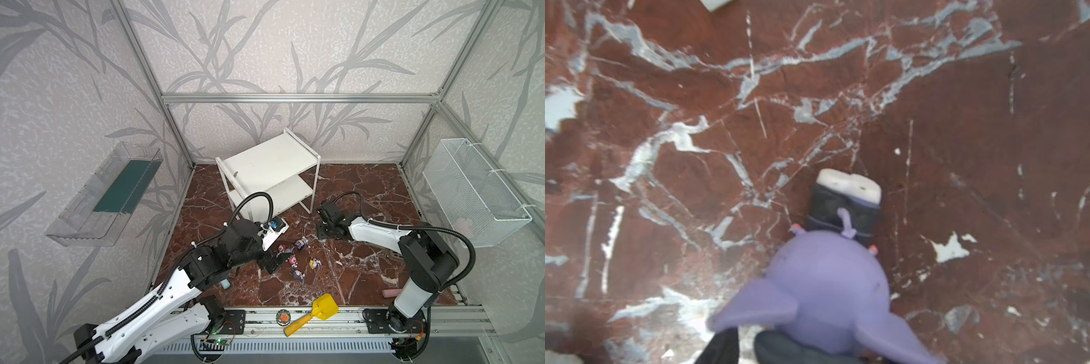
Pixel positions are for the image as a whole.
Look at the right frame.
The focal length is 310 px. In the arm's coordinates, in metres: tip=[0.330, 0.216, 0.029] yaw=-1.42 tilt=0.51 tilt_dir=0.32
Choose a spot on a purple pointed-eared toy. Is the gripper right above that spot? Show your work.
Purple pointed-eared toy: at (830, 289)
Where the gripper would land: (802, 338)
Error right in the picture ≈ 0.008 m
Error up in the picture ≈ 0.021 m
Picture right, in the arm's axes = (cos(yaw), sin(yaw)) = (cos(-1.42), sin(-1.42)) = (0.150, -0.989)
Picture up, in the arm's axes = (-sin(yaw), cos(yaw)) = (0.989, 0.150)
Move = error right * picture right + error up * picture up = 0.008 * (0.150, -0.989) + 0.021 * (0.989, 0.150) = (0.022, -0.005) m
New position = tip + move = (0.330, 0.216) + (0.022, -0.005) = (0.352, 0.211) m
Length of the move = sqrt(0.022^2 + (-0.005)^2) = 0.023 m
Lined up (within 0.02 m)? 0.023 >= 0.02, so no
